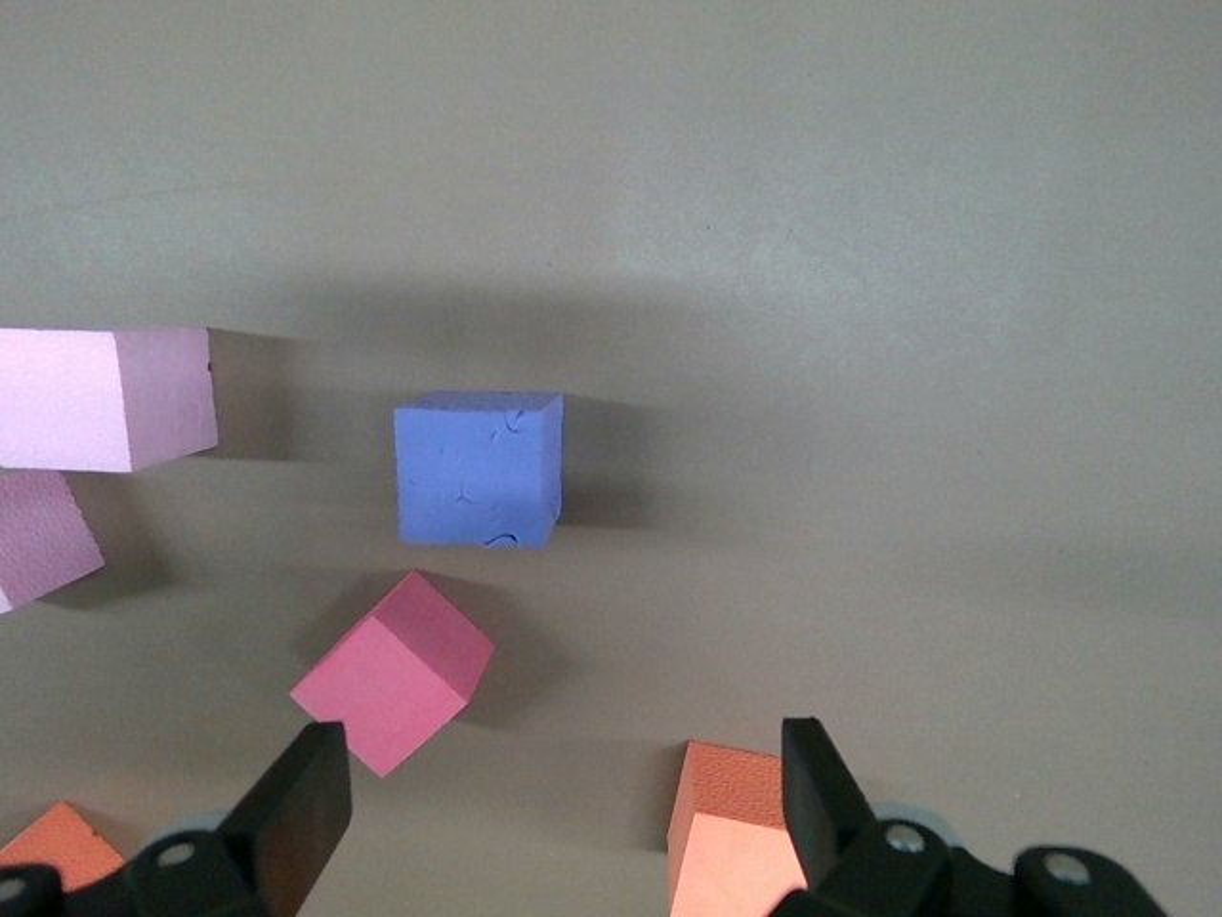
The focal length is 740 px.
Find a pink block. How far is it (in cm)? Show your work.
Location: (405, 669)
Edges: (351, 629), (444, 723)
Size in pixels = sqrt((444 - 351)^2 + (723 - 629)^2) = 132 px
Actual size ≈ 5.9 cm
Distance = focal length * actual size / size in pixels = 740 * 5.9 / 132 = 33.1 cm
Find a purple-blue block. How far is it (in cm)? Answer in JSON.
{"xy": [478, 449], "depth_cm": 30.6}
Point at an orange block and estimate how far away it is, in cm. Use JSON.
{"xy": [736, 868], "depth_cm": 34.2}
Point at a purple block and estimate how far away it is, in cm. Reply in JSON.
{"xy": [48, 549], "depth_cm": 35.9}
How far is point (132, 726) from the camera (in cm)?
41.2
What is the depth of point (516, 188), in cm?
33.8
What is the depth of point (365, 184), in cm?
34.1
